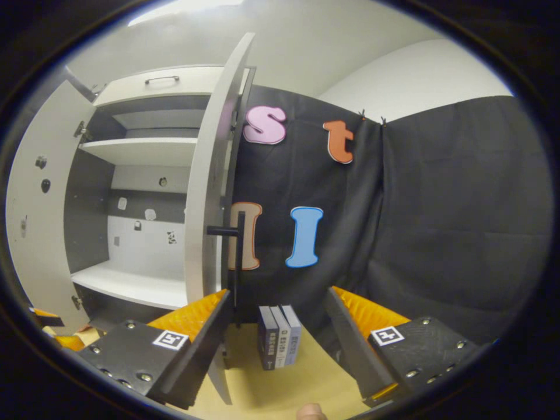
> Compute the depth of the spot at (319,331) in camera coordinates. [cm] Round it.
about 84 centimeters
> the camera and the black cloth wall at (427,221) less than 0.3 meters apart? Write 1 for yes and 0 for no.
0
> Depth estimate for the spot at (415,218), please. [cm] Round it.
about 67 centimeters
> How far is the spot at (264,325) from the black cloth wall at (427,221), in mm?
about 757 millimeters
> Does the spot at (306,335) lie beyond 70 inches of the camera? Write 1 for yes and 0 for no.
0
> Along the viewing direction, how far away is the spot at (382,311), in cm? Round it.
about 9 centimeters
